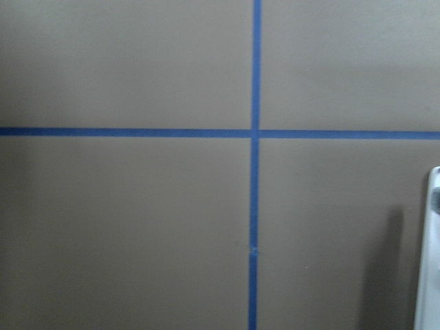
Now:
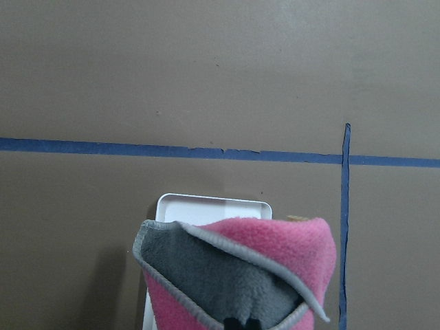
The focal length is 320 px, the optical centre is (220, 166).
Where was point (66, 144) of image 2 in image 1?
[368, 132]
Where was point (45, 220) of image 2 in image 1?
[356, 184]
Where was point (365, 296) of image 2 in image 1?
out of view
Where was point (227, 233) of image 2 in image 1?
out of view
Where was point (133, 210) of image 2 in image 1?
[411, 178]
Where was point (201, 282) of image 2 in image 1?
out of view
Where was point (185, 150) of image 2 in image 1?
out of view
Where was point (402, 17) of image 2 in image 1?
out of view
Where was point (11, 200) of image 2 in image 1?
[336, 170]
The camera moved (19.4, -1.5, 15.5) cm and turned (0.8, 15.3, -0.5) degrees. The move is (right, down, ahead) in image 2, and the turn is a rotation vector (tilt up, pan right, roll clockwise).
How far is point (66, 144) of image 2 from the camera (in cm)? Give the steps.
Same point in image 1: (368, 132)
Lens distortion: small
Corrected for the turn = (368, 132) rotated by (-0.8, -15.3, 0.5) degrees = (274, 140)
Disparity in x = 274 − 66 = 208 px
Pixels from centre = 274 − 220 = 54 px
Depth = (focal length × move right − pixels from centre × move ahead) ÷ disparity = (320 × 19.4 − 54 × 15.5) ÷ 208 = (6208 − 837) ÷ 208 = 5371 ÷ 208 = 25.8 cm
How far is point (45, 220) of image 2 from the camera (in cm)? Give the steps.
Same point in image 1: (356, 184)
Lens distortion: small
Corrected for the turn = (356, 184) rotated by (-0.8, -15.3, 0.5) degrees = (263, 188)
Disparity in x = 263 − 45 = 218 px
Pixels from centre = 263 − 220 = 43 px
Depth = (focal length × move right − pixels from centre × move ahead) ÷ disparity = (320 × 19.4 − 43 × 15.5) ÷ 218 = (6208 − 666.5) ÷ 218 = 5541.5 ÷ 218 = 25.4 cm
